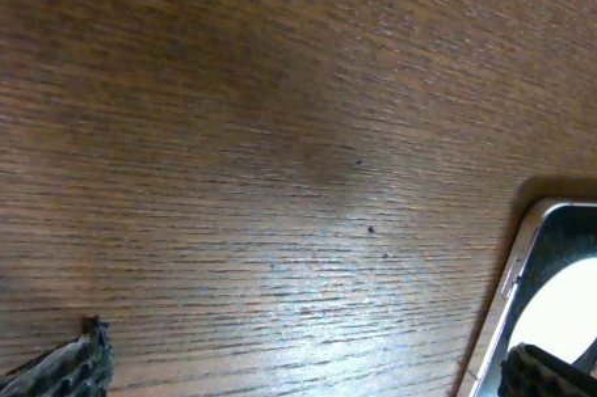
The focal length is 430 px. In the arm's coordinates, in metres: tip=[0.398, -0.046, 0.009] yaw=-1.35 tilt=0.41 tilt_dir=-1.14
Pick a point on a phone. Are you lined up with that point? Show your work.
Phone: at (585, 243)
Spot straight below the gripper: (277, 309)
Error right in the image ≈ 0.108 m
Error up in the image ≈ 0.005 m
Image right, in the arm's axes = (cos(yaw), sin(yaw)) = (cos(-1.35), sin(-1.35)) = (0.219, -0.976)
Image up, in the arm's axes = (-sin(yaw), cos(yaw)) = (0.976, 0.219)
Move = error right × image right + error up × image up = 0.108 × (0.219, -0.976) + 0.005 × (0.976, 0.219) = (0.029, -0.104) m
New position = tip + move = (0.398, -0.046) + (0.029, -0.104) = (0.427, -0.150) m
Length of the move = √(0.029² + (-0.104)²) = 0.108 m
Lined up (within 0.02 m)? 0.108 ≥ 0.02, so no
